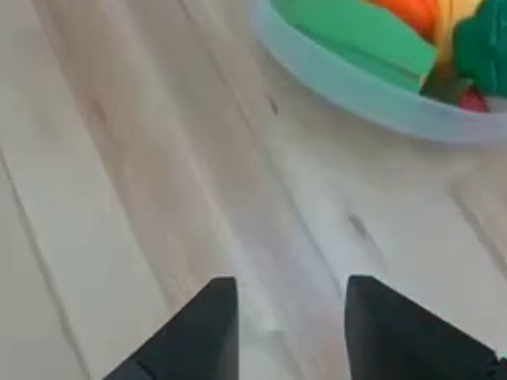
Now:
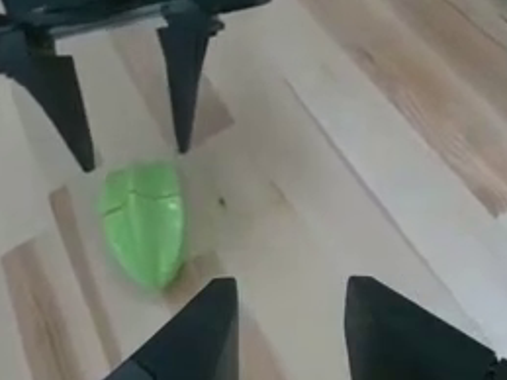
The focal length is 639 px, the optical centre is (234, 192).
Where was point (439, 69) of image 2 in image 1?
[178, 150]
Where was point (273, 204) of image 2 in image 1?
out of view
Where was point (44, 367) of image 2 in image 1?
out of view
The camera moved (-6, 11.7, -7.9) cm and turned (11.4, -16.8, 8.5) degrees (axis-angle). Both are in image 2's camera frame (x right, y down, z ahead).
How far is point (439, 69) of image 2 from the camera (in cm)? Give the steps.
Match in image 1: (178, 150)
Lens distortion: small
Corrected for the turn = (178, 150) rotated by (-11.4, 16.8, -8.5) degrees = (372, 273)
Shift in y = 273 - 69 = 204 px
Pixels from centre = 273 - 192 = 81 px
Depth = (focal length * move down - pixels from centre * move ahead) / shift = (639 * 11.7 - 81 * (-7.9)) / 204 = (7476.3 - (-639.9)) / 204 = 8116.2 / 204 = 39.8 cm
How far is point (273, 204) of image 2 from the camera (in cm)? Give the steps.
Match in image 1: out of view, so can't triangulate
Estimated depth: about 37.9 cm
